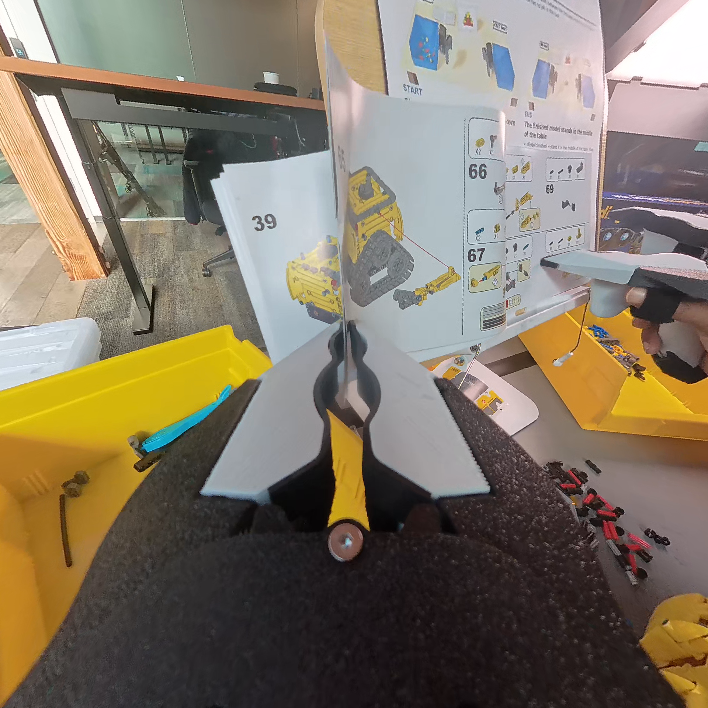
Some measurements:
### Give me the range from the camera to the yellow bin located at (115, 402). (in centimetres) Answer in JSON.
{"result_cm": 26.7}

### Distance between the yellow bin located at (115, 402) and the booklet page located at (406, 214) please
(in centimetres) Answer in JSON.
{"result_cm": 29.1}

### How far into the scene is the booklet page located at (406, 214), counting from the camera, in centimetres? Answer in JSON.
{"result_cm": 15.5}

